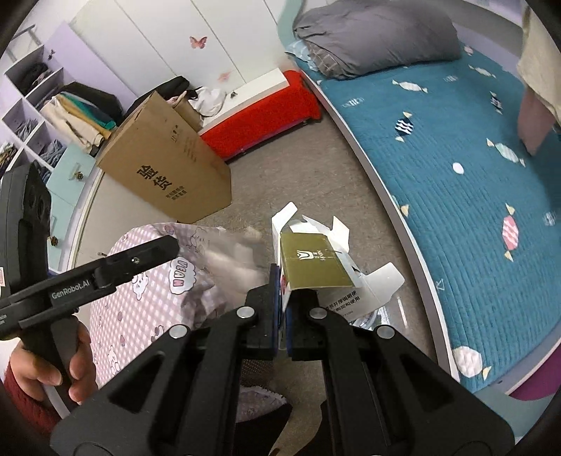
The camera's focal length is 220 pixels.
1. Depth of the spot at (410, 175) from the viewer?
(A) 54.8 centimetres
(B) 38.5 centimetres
A
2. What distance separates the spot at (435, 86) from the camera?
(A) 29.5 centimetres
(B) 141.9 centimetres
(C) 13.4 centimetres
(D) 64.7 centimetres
D
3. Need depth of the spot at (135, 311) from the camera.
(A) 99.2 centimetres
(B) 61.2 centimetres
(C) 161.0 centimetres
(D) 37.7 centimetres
D
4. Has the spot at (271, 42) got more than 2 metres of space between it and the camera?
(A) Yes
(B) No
B
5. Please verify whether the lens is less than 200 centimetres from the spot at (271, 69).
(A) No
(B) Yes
B
